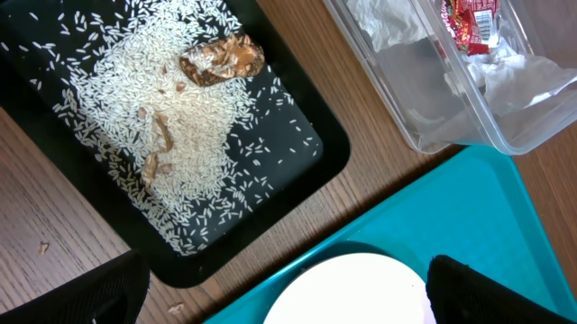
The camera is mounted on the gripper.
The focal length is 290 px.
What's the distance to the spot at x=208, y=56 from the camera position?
It's about 23.2cm away.

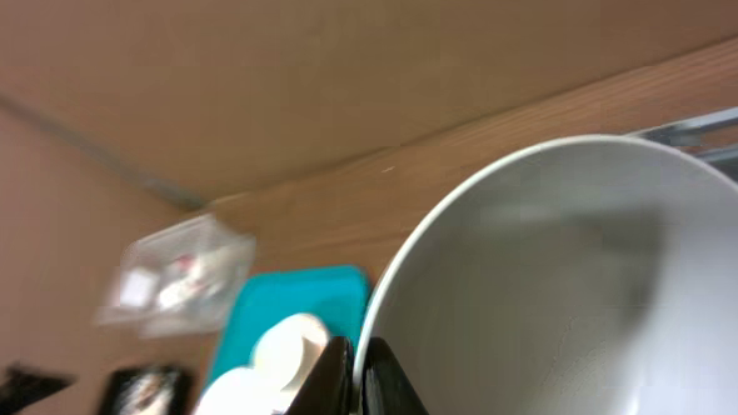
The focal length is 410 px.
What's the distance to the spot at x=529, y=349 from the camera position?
It's about 12.8cm away.

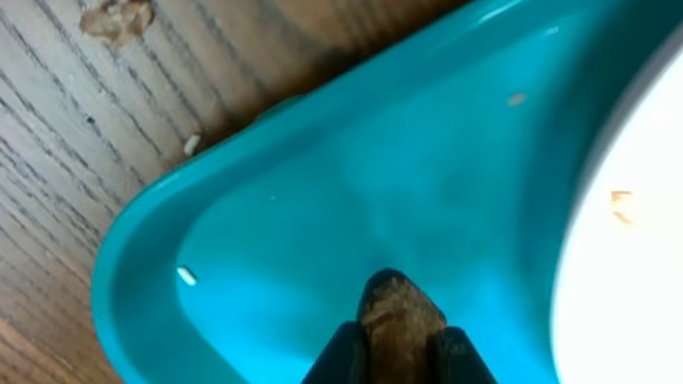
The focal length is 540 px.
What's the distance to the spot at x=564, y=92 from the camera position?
It's about 11.3cm away.

